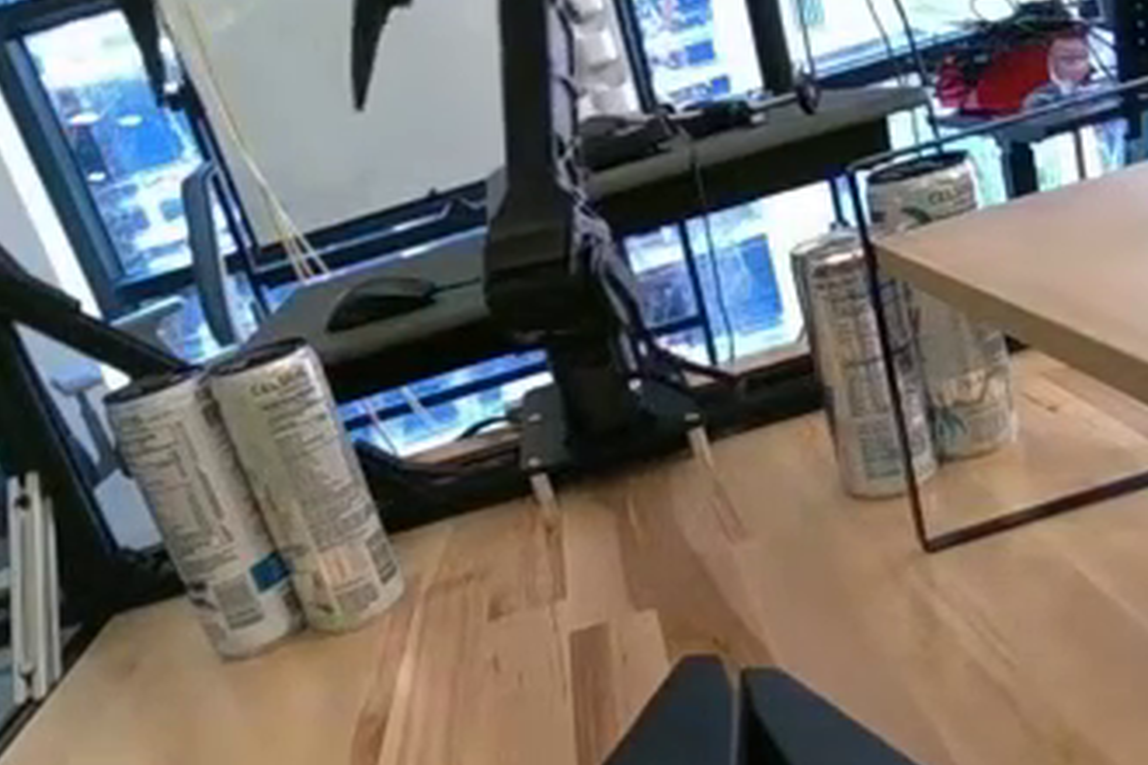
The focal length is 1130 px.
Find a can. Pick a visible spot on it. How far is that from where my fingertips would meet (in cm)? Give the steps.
Where the fingertips would meet: at (762, 701), depth ≈ 10.9 cm
Can: at (161, 412), depth ≈ 58.1 cm
Forward = object depth - fingertip depth = 58.1 - 10.9 = 47.2 cm
Right of the fingertips ≈ -26.4 cm
Down from the fingertips ≈ -6.9 cm
Distance = sqrt(forward^2 + right^2 + down^2) = sqrt(47.2^2 + (-26.4)^2 + (-6.9)^2) = 54.5 cm
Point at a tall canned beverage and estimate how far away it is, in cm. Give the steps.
Location: (826, 262)
Opposite edges: (835, 230), (894, 491)
Size in pixels = sqrt((894 - 835)^2 + (491 - 230)^2) = 268 px
Real size ≈ 13.9 cm
Distance from the camera = focal length * real size / size in pixels = 1130 * 13.9 / 268 = 58.6 cm
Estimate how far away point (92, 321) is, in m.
0.706
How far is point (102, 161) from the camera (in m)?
3.525
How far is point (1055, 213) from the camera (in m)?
0.431
